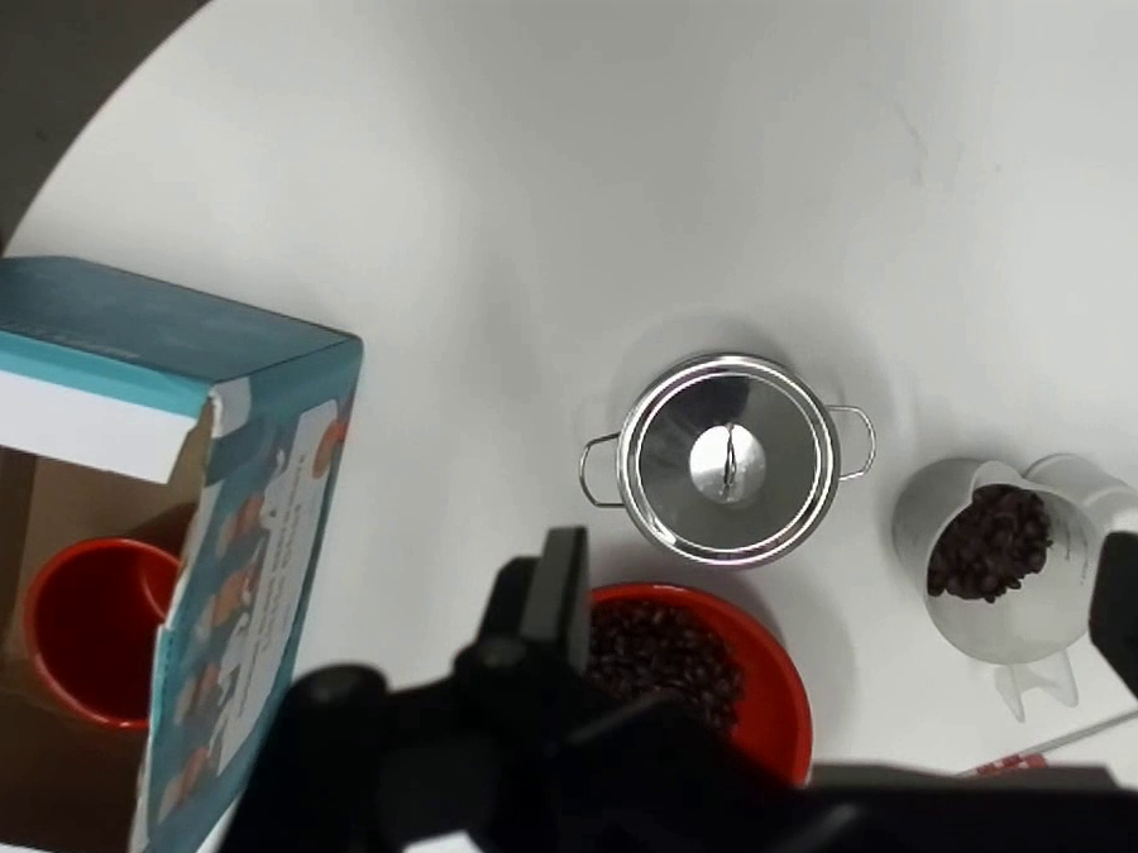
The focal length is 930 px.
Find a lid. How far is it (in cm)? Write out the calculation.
Position in the image: (675, 473)
Edges: (620, 459), (836, 459)
Apparent size = 836 - 620 = 216 px
Real size ~ 9.6 cm
Depth = focal length * real size / apparent size = 930 * 9.6 / 216 = 41.3 cm
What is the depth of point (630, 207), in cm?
45.2
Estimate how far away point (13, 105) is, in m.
1.162
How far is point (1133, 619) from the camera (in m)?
0.150
